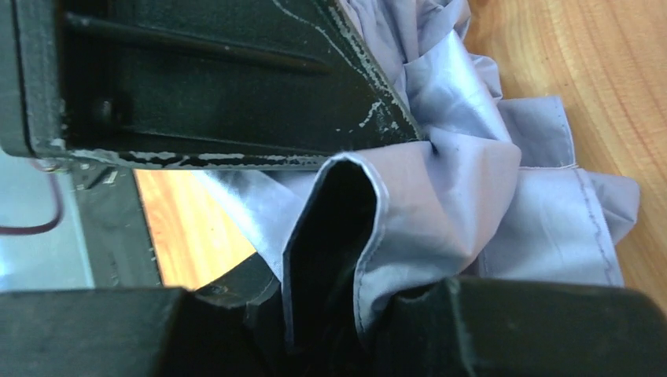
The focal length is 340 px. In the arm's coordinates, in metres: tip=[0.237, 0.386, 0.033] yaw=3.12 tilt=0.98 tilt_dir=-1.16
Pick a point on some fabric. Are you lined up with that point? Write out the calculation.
Fabric: at (487, 195)
Going straight down, the gripper lands at: (343, 221)
Offset right in the picture: about 0.074 m
Offset up in the picture: about 0.017 m
Picture right, in the arm's axes = (cos(yaw), sin(yaw)) = (cos(3.12), sin(3.12)) = (-1.000, 0.022)
Picture up, in the arm's axes = (-sin(yaw), cos(yaw)) = (-0.022, -1.000)
Move = offset right * picture right + offset up * picture up = 0.074 * (-1.000, 0.022) + 0.017 * (-0.022, -1.000) = (-0.074, -0.015) m
Goal = tip + move = (0.237, 0.386) + (-0.074, -0.015) = (0.163, 0.371) m
Length of the move = sqrt((-0.074)^2 + (-0.015)^2) = 0.076 m
Lined up (within 0.02 m)? 0.076 >= 0.02, so no
